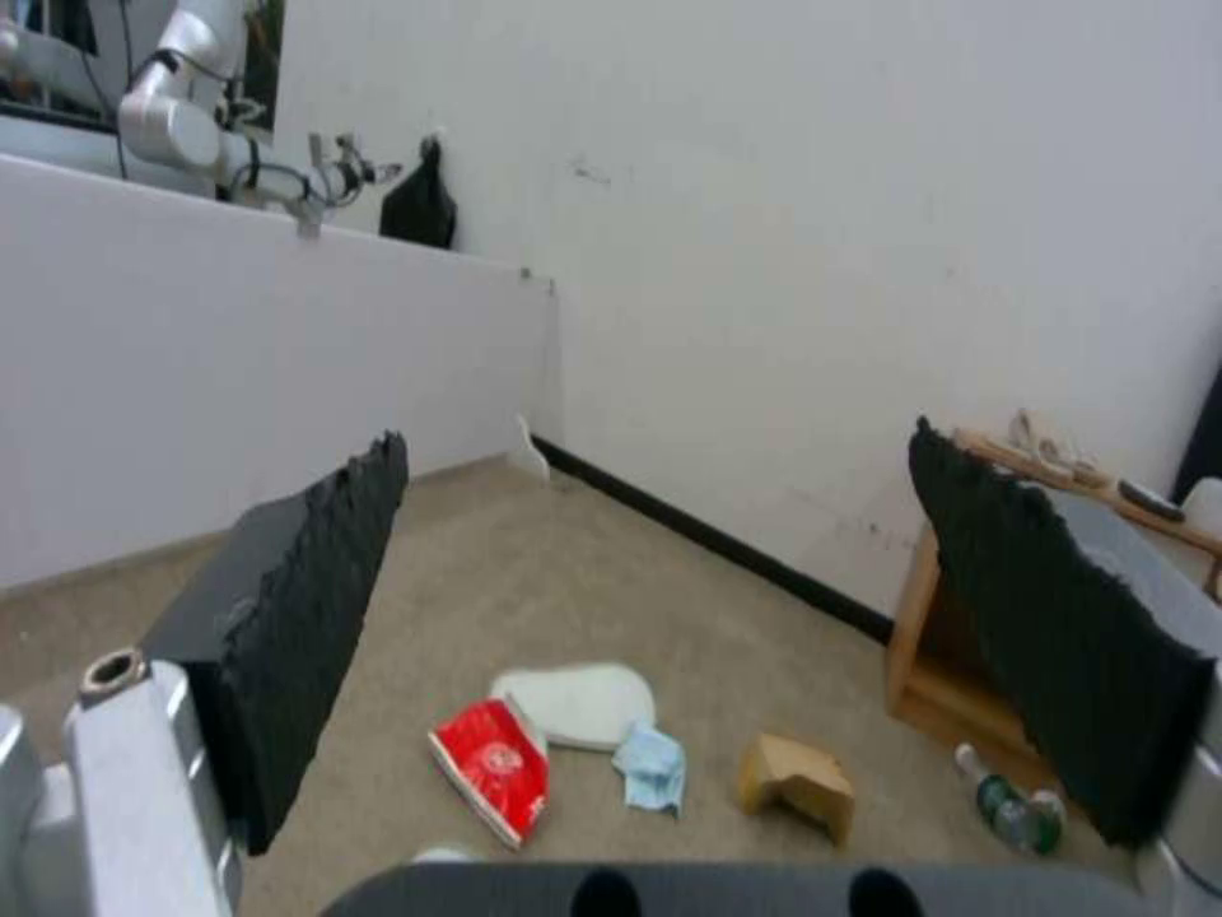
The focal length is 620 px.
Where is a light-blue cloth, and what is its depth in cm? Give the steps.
Pixel: (651, 762)
Edges: (612, 760), (685, 774)
Size in the image = √((685 - 612)² + (774 - 760)²) = 74 px
Actual size ≈ 10.4 cm
Distance = focal length × actual size / size in the image = 620 × 10.4 / 74 = 87.1 cm
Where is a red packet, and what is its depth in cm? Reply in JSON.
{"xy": [490, 749], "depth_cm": 76.7}
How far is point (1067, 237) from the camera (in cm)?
130.8
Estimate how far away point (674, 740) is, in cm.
88.5
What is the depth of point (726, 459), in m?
1.64
